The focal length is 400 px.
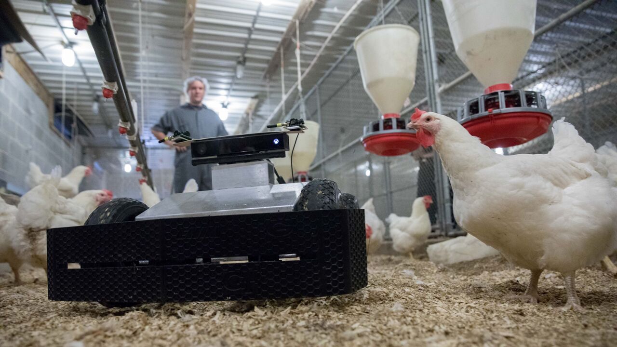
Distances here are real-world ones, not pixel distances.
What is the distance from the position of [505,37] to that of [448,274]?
1447mm

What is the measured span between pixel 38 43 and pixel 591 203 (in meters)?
7.25

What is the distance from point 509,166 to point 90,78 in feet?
25.4

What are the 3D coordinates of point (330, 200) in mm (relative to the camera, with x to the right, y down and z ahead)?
(76, 93, 1348)

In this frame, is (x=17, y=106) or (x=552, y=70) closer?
(x=552, y=70)

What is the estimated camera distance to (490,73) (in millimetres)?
2146

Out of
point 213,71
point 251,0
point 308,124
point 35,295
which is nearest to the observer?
point 35,295

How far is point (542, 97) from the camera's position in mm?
1991

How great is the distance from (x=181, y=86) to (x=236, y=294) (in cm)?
714

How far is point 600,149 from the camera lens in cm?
231

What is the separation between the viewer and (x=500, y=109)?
1.95 metres

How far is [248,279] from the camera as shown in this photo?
4.09 ft

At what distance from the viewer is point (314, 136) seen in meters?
3.89

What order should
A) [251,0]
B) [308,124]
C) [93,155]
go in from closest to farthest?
[308,124] → [251,0] → [93,155]

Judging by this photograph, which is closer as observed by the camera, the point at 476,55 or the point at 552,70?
the point at 476,55

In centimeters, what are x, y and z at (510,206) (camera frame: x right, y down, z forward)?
(76, 13, 149)

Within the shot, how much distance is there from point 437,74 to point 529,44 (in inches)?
65.7

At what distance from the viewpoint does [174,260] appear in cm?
130

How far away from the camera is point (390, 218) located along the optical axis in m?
4.52

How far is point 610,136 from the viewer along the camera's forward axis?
8.83 ft

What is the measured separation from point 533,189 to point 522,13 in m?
1.05

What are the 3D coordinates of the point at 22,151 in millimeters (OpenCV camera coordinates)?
(-4424, -347, 6133)

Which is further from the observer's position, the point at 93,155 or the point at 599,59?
the point at 93,155
